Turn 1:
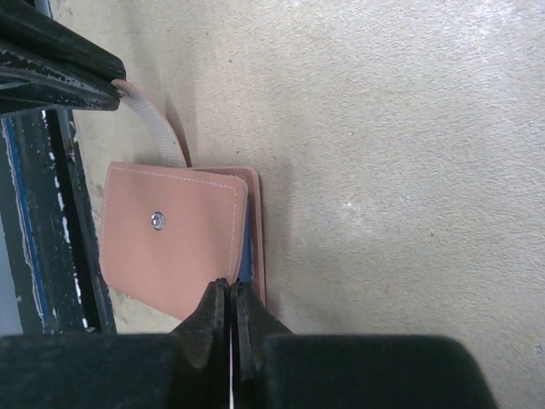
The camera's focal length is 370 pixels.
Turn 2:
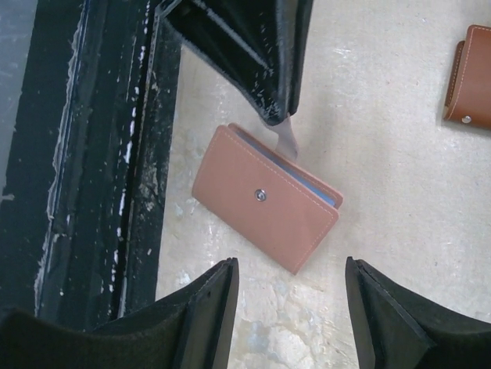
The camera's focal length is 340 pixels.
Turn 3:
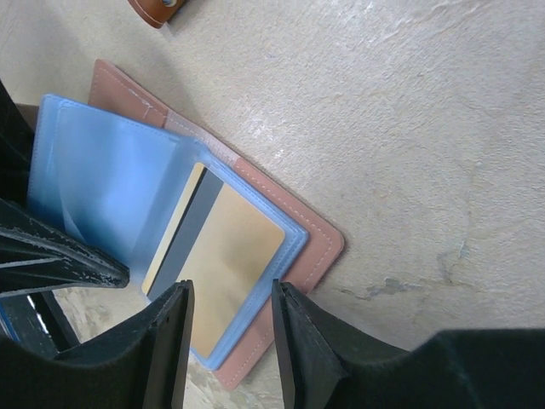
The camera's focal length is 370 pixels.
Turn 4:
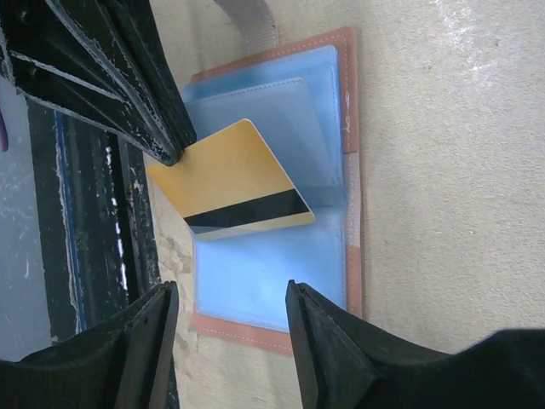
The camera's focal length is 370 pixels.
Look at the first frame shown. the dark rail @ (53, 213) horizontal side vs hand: left
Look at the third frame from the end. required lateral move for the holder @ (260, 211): left
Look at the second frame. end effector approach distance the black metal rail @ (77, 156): 162 mm
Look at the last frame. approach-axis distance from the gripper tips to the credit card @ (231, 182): 47 mm
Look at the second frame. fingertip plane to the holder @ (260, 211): 90 mm
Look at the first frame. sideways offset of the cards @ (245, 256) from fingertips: right by 6 mm
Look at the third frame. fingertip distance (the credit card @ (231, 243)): 30 mm
